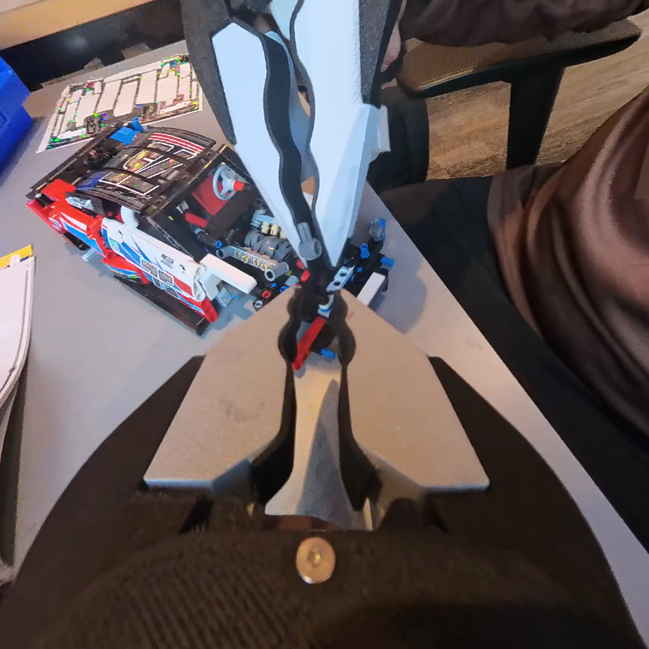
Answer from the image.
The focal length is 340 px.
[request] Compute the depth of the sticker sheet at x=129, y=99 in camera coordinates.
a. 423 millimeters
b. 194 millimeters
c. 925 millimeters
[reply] a.
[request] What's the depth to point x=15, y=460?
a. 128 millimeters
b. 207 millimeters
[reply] b.
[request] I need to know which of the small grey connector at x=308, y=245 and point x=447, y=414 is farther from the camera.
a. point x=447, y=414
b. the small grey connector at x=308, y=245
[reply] b.
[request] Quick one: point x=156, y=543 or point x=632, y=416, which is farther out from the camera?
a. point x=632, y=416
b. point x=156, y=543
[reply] a.
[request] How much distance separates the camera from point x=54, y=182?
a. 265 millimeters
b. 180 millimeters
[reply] a.
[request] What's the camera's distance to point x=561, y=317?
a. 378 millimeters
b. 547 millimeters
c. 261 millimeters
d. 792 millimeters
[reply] c.
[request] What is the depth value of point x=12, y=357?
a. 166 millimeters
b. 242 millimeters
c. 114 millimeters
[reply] b.
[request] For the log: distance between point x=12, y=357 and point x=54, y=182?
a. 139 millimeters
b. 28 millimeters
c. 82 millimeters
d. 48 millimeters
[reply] a.
